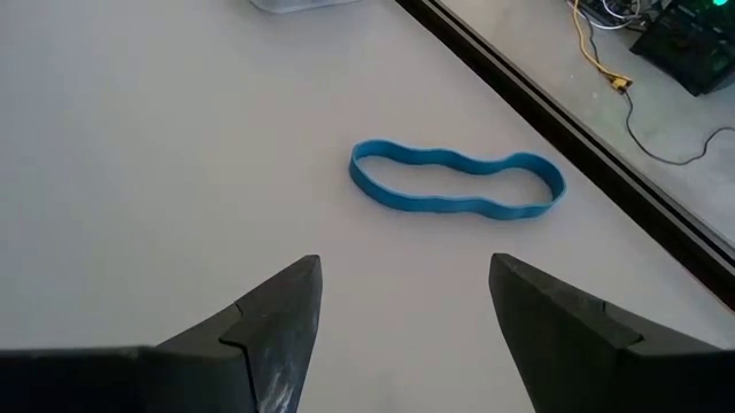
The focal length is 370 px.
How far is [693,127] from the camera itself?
6.148ft

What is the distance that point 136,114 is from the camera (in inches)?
10.05

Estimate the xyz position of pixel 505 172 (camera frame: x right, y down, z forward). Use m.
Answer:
(0.101, -0.027, 0.285)

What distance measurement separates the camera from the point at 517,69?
32.9 centimetres

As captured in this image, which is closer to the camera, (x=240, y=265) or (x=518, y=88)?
(x=240, y=265)

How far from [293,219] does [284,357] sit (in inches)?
6.33

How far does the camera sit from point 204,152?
249mm

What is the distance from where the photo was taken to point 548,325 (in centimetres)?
7.9

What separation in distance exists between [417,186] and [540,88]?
0.154 m

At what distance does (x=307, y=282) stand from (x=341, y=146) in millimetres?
191

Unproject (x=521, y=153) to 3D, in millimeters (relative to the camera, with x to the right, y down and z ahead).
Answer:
(113, -42, 284)

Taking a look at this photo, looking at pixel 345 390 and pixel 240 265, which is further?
pixel 240 265

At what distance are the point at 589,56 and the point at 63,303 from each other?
2.500 meters

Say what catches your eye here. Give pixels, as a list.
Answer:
- loose teal band [458, 186]

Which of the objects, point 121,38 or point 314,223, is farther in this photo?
point 121,38

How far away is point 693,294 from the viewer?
0.256 meters

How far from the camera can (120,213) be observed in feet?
0.709

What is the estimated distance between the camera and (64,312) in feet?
0.605
